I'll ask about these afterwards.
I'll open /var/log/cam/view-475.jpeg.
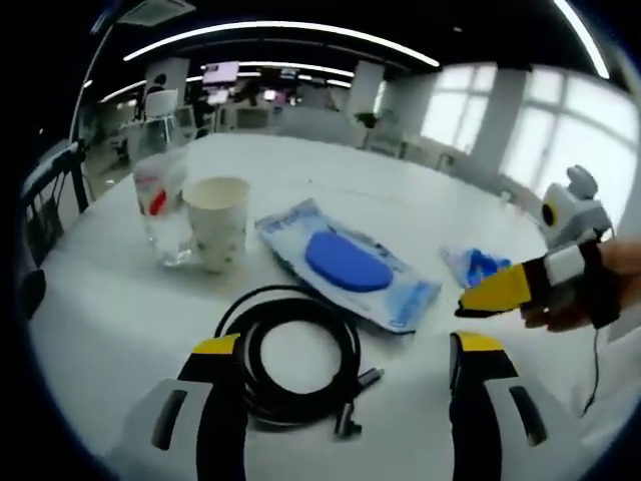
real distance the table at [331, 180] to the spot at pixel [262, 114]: 2004 millimeters.
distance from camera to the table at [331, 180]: 484 millimeters.
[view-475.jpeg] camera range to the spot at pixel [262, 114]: 1826 millimeters.
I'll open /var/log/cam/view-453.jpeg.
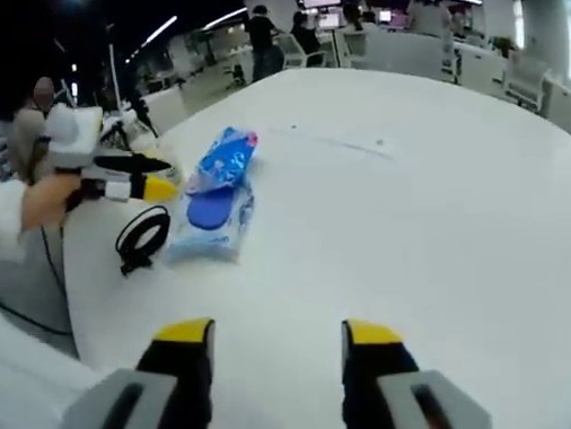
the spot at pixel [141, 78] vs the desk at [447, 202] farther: The spot at pixel [141, 78].
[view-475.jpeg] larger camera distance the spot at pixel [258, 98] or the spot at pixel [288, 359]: The spot at pixel [258, 98].
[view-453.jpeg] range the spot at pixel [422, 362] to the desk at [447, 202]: 209 millimeters.
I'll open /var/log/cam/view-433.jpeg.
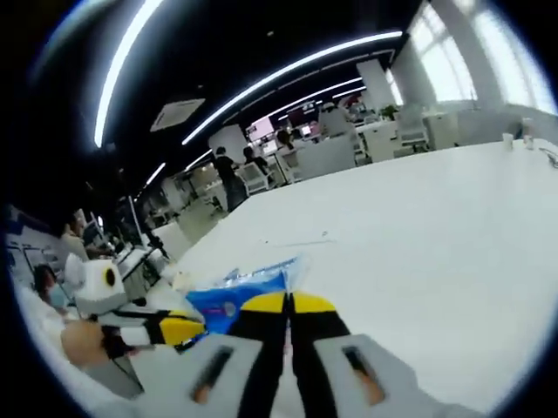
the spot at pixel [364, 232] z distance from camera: 424 millimeters.
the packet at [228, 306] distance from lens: 154 millimeters.
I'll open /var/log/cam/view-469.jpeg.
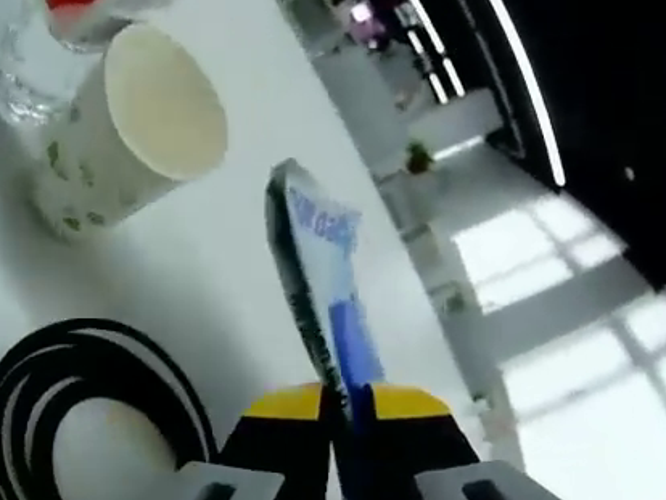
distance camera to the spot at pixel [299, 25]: 1896 millimeters.
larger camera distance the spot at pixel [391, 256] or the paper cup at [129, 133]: The spot at pixel [391, 256].
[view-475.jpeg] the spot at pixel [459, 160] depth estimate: 2741 millimeters.
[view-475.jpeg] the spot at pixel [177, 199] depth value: 147 millimeters.
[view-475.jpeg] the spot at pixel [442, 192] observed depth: 682 millimeters.
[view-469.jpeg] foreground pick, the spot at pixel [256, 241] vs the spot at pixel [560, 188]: The spot at pixel [256, 241].
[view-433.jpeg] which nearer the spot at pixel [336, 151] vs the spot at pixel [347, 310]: The spot at pixel [347, 310].
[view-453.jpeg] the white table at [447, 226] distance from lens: 240 millimeters.
